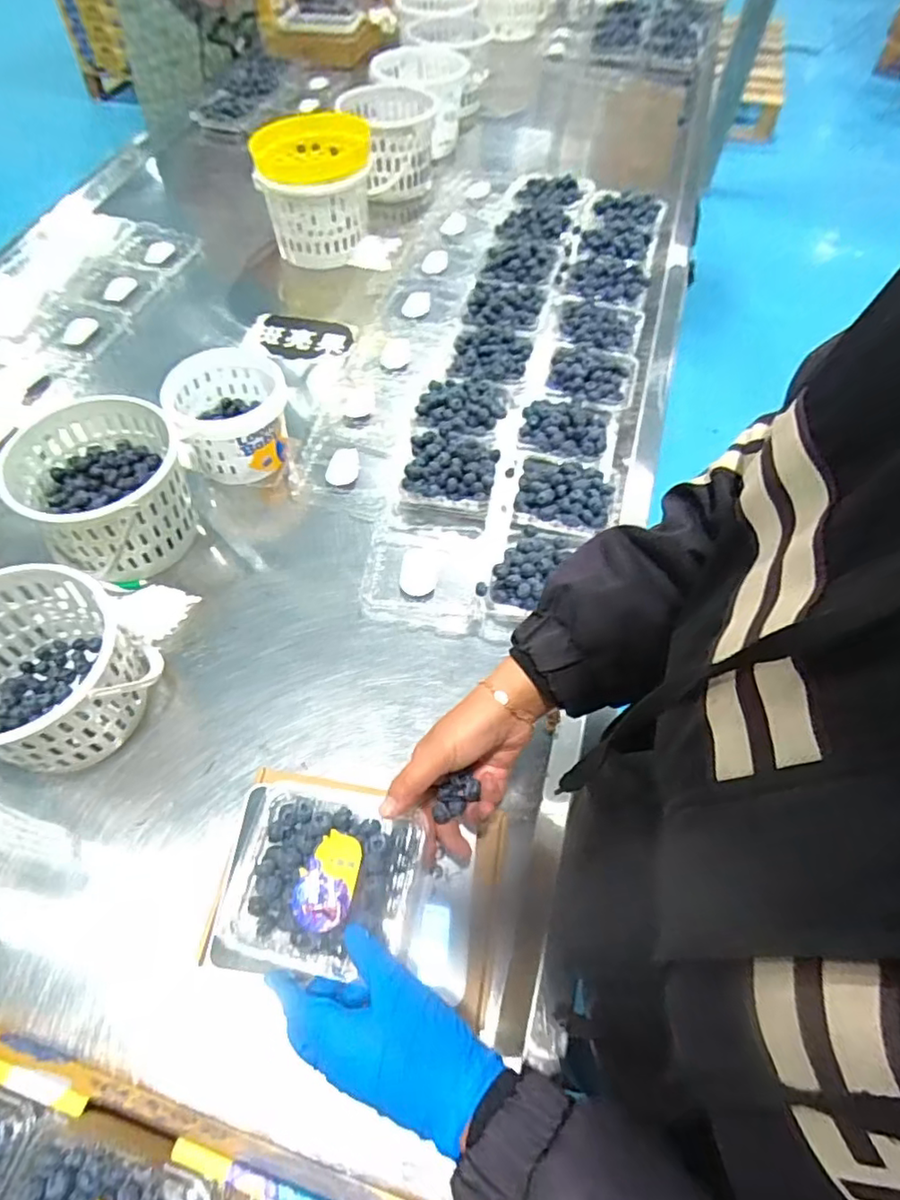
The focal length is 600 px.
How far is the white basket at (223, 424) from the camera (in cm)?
73.4
